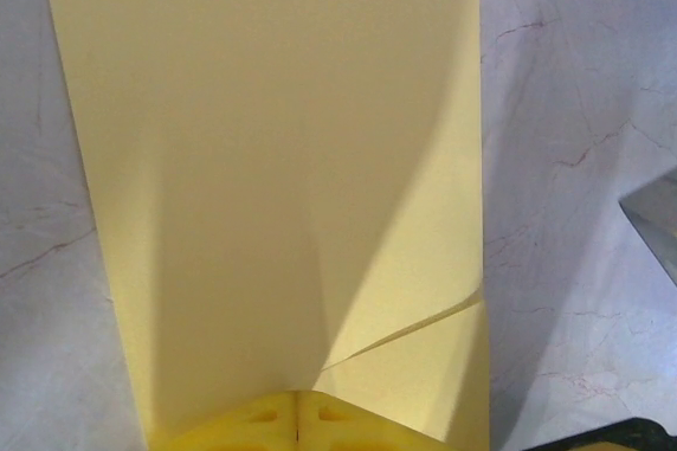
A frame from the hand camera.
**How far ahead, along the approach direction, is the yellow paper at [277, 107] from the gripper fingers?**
2.1 cm

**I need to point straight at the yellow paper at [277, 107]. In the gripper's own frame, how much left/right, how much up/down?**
0.4 cm to the left / 5.7 cm up

